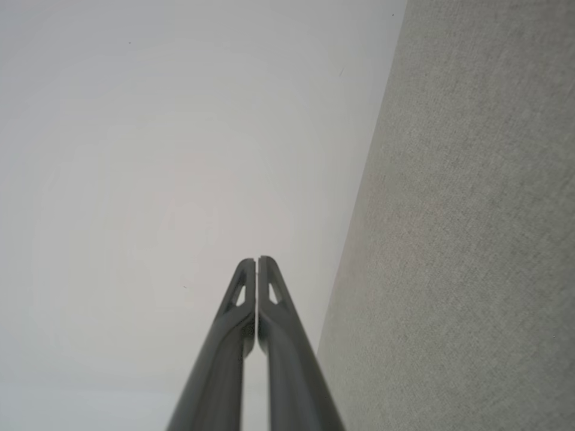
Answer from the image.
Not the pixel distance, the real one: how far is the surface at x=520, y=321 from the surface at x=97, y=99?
~21.4 inches
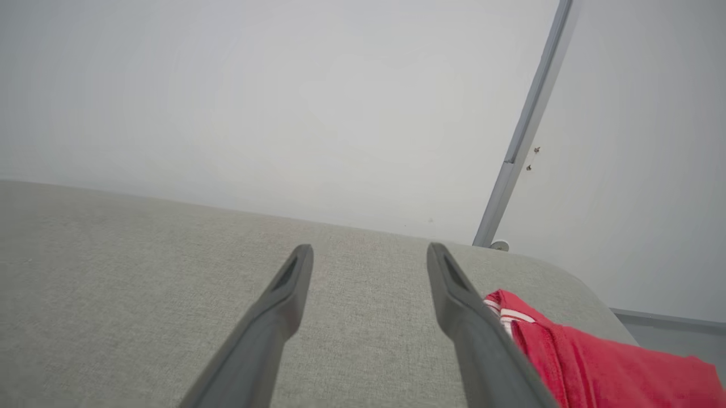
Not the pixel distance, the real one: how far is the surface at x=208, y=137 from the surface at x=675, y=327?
~52.8 inches
